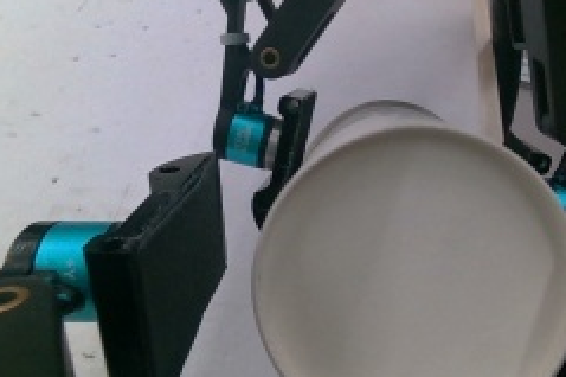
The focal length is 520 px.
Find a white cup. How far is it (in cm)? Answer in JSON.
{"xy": [420, 269], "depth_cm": 9.2}
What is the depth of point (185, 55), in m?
0.286
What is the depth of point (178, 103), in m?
0.266
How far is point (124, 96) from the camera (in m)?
0.265
